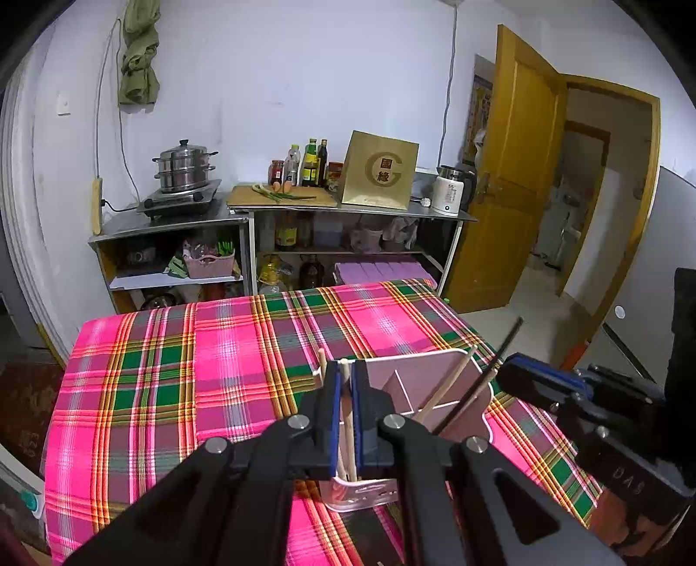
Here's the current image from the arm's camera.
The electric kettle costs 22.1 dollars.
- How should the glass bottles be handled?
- Grip gently and keep upright.
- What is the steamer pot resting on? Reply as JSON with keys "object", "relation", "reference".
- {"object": "steamer pot", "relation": "on", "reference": "stove"}
- depth from camera for pixel (x=423, y=93)
- 117.8 centimeters
- How far away does pixel (x=195, y=416) sit from the point where this was shot?
- 27.9 centimeters
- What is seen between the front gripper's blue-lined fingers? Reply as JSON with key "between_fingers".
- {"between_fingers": "light-coloured sticks"}
- Check if the pink holder at (x=435, y=374) is closer to camera than pixel (x=201, y=266). (yes/no)
- yes
- Please tell me the depth of pixel (x=143, y=340) as seen from the camera.
- 35.8 centimeters
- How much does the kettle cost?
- The kettle costs 22.1 dollars.
